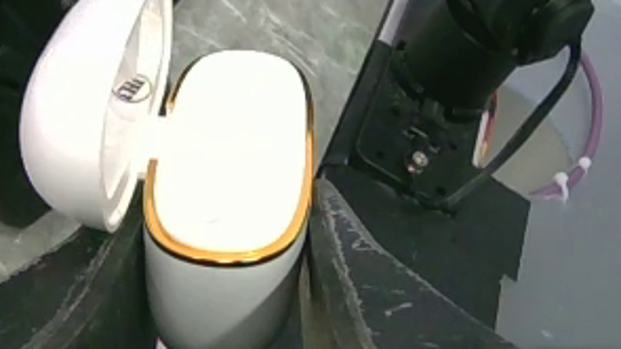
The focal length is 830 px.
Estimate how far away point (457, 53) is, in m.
0.48
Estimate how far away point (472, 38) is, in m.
0.47
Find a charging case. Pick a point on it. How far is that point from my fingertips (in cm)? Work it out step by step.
Where the fingertips would meet: pixel (236, 193), depth: about 14.9 cm
Charging case: pixel (222, 152), depth: about 11.9 cm
Ahead = object depth - fingertip depth = 11.9 - 14.9 = -3.0 cm
Right of the fingertips: about -0.1 cm
Down from the fingertips: about -1.0 cm
Straight-line distance = sqrt(ahead^2 + right^2 + down^2) = sqrt((-3.0)^2 + (-0.1)^2 + (-1.0)^2) = 3.2 cm
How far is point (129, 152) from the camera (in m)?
0.12
